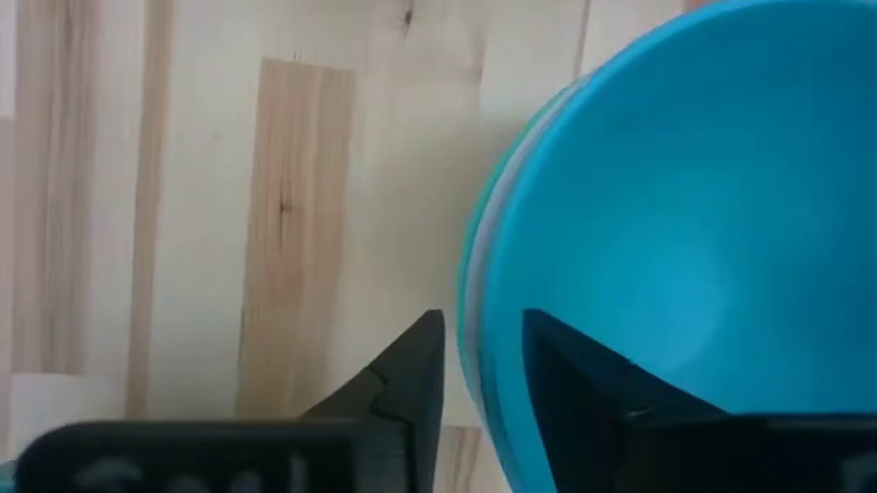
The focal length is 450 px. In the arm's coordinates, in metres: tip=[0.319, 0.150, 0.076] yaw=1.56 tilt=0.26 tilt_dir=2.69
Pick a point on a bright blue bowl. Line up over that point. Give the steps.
Bright blue bowl: pixel (685, 218)
Going straight down, the gripper lands at: (483, 324)
Gap right in the image ~ 0.083 m
Gap up in the image ~ 0.024 m
Image right, in the arm's axes = (cos(yaw), sin(yaw)) = (cos(1.56), sin(1.56)) = (0.011, 1.000)
Image up, in the arm's axes = (-sin(yaw), cos(yaw)) = (-1.000, 0.011)
Move = gap right * image right + gap up * image up = 0.083 * (0.011, 1.000) + 0.024 * (-1.000, 0.011) = (-0.023, 0.083) m
New position = tip + move = (0.319, 0.150) + (-0.023, 0.083) = (0.296, 0.233) m
Length of the move = sqrt((-0.023)**2 + 0.083**2) = 0.086 m
Lined up to begin with (within 0.02 m)? 0.086 >= 0.02, so no
